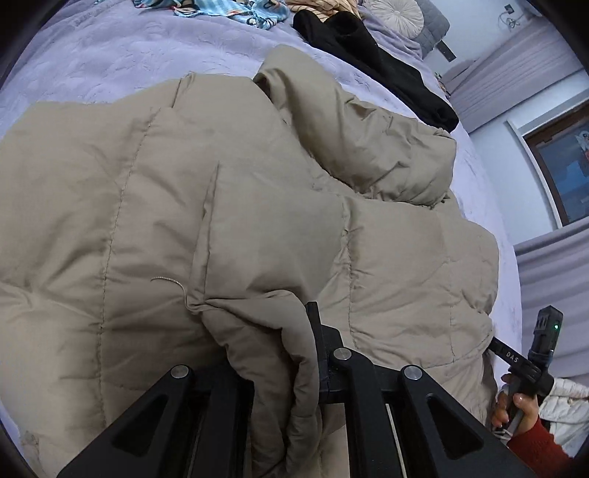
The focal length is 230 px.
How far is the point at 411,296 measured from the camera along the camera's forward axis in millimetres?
132

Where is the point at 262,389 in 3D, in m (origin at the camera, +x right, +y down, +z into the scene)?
(-0.012, 0.047, 0.067)

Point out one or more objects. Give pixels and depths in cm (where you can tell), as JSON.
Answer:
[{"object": "plain black garment", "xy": [372, 55]}, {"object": "beige quilted puffer jacket", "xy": [257, 205], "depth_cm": 9.3}, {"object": "red knitted sleeve", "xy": [535, 441]}]

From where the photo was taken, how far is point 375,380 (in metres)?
0.063

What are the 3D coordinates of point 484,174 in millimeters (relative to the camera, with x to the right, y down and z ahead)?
(707, -290, 602)

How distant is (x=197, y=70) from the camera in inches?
5.90

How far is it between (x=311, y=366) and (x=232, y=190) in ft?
0.246

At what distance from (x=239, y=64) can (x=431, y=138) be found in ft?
0.749

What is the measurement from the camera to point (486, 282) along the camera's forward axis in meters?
0.190

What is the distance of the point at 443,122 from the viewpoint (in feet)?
1.487

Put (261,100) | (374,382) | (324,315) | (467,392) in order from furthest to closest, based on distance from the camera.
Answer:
(467,392)
(261,100)
(324,315)
(374,382)

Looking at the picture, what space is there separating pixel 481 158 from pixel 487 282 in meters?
1.546

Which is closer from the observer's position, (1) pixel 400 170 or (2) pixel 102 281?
(2) pixel 102 281

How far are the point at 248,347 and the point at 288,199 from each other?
6.7 cm

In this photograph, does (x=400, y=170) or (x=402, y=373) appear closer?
(x=402, y=373)

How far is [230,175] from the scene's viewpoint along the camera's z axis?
0.094 m

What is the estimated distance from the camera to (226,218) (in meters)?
0.086

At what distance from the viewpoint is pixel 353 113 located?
14.6 centimetres
